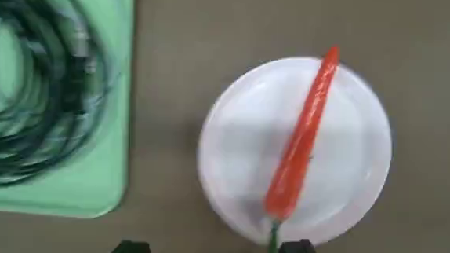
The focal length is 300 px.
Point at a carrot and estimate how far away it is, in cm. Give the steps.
Position in the image: (286, 185)
Endpoints: (274, 216), (338, 56)
Span in the image = sqrt((338 - 274)^2 + (216 - 56)^2) = 172 px
True span: about 16.3 cm
Depth = focal length * true span / span in the image = 300 * 16.3 / 172 = 28.4 cm
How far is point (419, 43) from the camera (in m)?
0.290
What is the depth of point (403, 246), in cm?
32.6
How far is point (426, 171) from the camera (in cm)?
31.2
